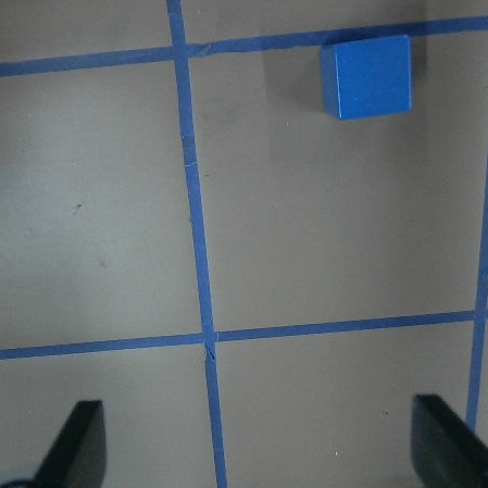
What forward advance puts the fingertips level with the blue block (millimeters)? 188 mm
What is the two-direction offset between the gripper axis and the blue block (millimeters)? right 85 mm, then up 138 mm
